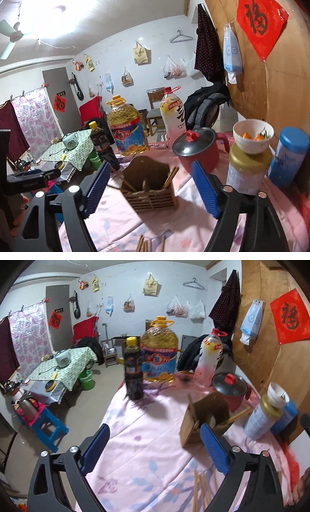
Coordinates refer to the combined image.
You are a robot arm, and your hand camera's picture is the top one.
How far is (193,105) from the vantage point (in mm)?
1034

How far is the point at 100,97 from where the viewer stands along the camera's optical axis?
9.038 ft

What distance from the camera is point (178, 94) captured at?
248.4 cm

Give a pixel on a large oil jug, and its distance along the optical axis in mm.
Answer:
(126, 131), 587 mm

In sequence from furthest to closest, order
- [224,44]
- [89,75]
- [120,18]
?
[89,75]
[120,18]
[224,44]

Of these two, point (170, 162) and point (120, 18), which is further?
point (120, 18)

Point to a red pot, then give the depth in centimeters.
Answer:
(198, 148), 40.5 centimeters

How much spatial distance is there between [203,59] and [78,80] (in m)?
2.878

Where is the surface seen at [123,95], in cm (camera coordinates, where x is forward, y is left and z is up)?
(267.6, 66.3, 64.6)

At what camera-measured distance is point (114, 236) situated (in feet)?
0.932

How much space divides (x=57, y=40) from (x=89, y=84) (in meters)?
1.438

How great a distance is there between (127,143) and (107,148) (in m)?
0.102

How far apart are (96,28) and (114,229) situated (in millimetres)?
2463

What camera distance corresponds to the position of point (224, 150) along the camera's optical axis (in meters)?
0.508

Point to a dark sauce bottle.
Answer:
(103,146)

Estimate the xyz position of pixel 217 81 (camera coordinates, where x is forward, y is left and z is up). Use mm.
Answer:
(1083, -589, 422)

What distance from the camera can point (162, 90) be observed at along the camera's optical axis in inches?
97.57

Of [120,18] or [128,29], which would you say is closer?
[120,18]

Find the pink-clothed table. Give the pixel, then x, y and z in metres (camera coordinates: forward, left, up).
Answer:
(117,223), at (0.333, 0.124, -0.328)

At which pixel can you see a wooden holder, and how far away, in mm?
(150,191), 318 mm

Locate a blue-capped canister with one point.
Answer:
(289, 157)

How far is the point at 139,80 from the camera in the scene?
2486 millimetres

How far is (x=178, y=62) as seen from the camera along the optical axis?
2.177 metres
